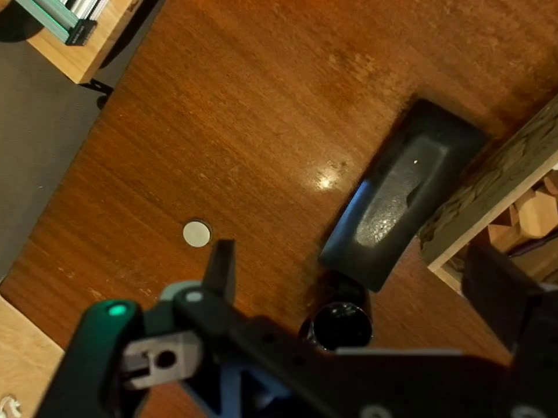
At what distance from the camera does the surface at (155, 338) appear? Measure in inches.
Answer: Close to 4.3in.
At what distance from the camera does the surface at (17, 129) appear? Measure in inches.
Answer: Close to 60.0in.
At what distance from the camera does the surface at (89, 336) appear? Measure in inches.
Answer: Close to 3.8in.
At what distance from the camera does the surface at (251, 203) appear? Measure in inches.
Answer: Close to 24.5in.
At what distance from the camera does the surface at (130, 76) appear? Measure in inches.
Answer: Close to 23.1in.
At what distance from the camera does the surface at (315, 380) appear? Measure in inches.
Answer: Close to 3.1in.
